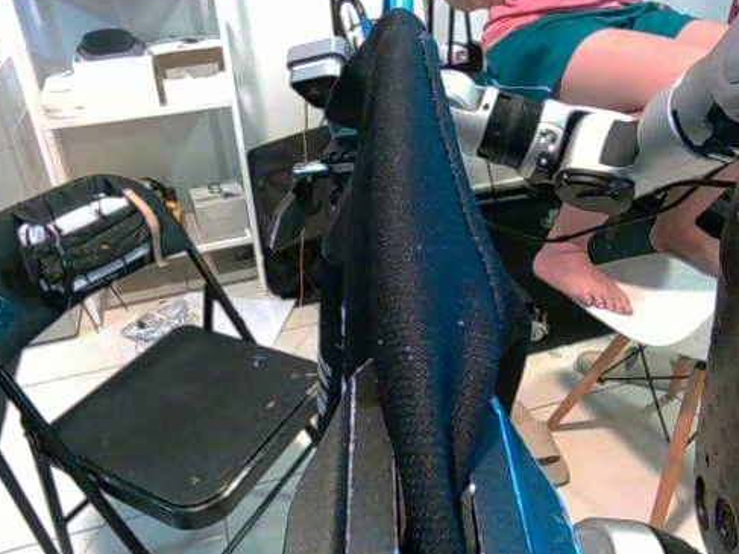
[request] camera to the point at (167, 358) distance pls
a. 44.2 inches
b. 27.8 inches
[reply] a.
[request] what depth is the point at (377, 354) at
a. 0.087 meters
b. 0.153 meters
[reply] a.
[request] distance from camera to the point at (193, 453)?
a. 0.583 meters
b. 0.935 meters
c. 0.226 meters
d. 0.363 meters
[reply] b.
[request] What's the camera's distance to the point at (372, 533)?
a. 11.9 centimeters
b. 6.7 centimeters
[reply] b.
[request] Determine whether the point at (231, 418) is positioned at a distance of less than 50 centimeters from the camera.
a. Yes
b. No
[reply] b.
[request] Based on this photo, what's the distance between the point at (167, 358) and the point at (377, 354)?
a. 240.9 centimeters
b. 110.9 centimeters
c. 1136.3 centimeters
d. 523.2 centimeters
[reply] b.
